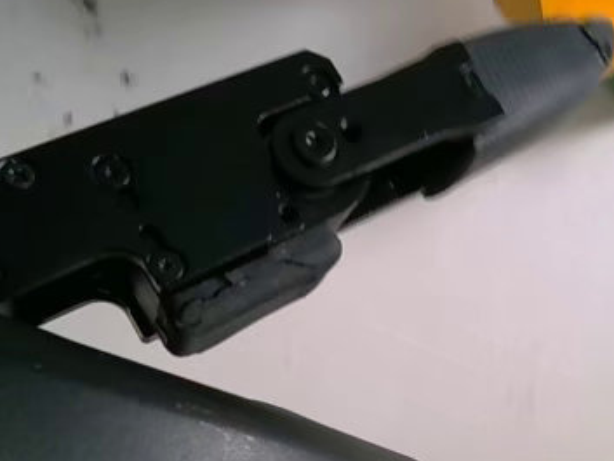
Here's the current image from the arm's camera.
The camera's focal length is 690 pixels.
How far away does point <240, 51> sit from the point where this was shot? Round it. 27 cm
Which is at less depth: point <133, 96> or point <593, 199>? point <133, 96>
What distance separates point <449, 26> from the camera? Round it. 27 cm
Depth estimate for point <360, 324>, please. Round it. 39 cm
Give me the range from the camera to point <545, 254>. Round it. 36 cm
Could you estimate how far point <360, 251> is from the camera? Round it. 35 cm
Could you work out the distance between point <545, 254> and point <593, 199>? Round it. 4 cm
